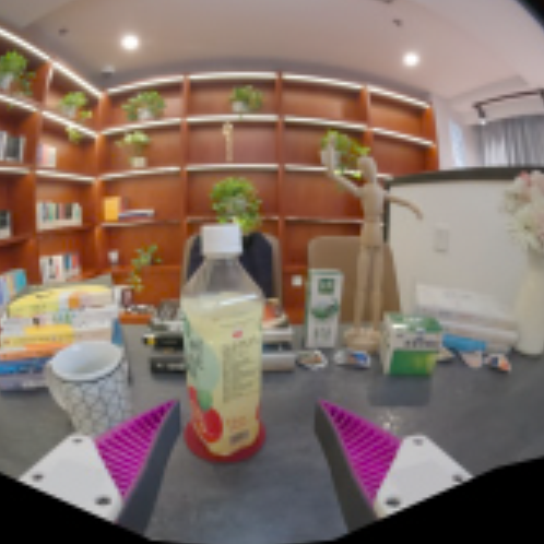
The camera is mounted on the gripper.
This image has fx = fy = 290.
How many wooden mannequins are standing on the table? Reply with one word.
One
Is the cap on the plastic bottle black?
No, it's white.
So how far is the dark tabletop seen at (253,489) from pixel (194,106)? (in m) Roughly is fine. Number only.
2.6
Seen from the camera, which is farther off, pixel (234,99) or pixel (188,480)?
pixel (234,99)
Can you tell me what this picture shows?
A gripper with purple-lined fingers reaches towards a labelled drink bottle on a dark grey table, with a patterned mug, books, boxes and a wooden mannequin around it and plant-decorated wooden shelves behind.
Which of pixel (201,99) and the dark tabletop seen at (253,489) is at the front, depth-wise?
dark tabletop seen at (253,489)
